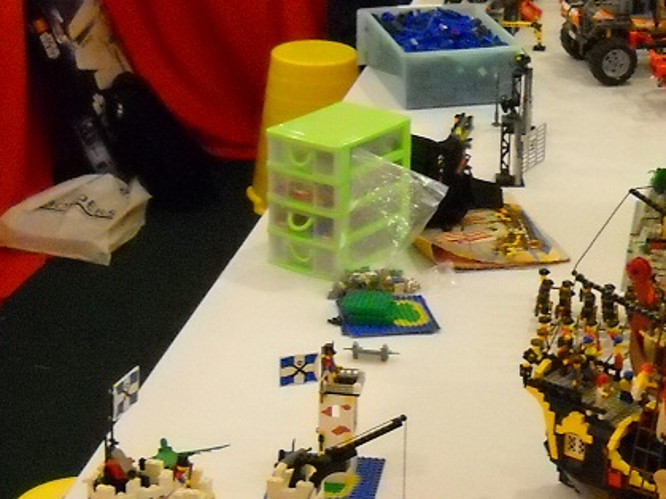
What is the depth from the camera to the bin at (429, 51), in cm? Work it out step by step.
Edge pixels: (359, 60), (521, 51)
True span across the view ~ 31.8 cm
Apparent span = sqrt((521 - 359)**2 + (60 - 51)**2) = 162 px
Focal length ~ 2010 px
Depth = focal length * true span / apparent span = 2010 * 31.8 / 162 = 394.6 cm
